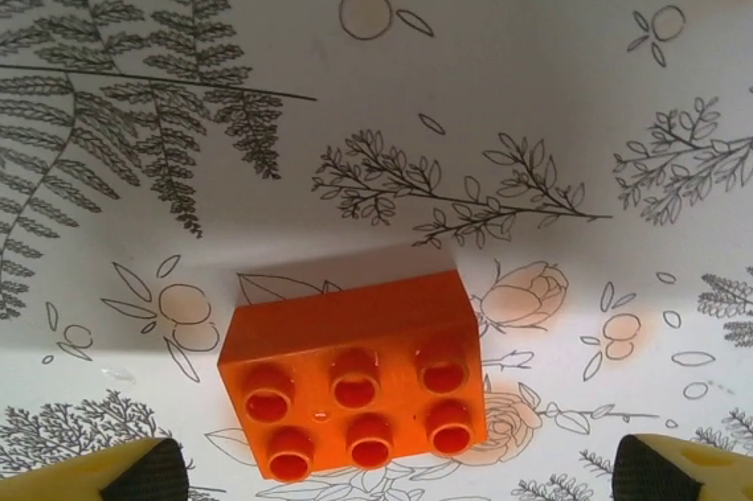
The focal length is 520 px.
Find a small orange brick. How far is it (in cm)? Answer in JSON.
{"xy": [359, 377], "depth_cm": 9.1}
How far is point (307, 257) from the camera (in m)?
0.10
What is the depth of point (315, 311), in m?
0.10
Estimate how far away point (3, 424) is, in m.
0.12
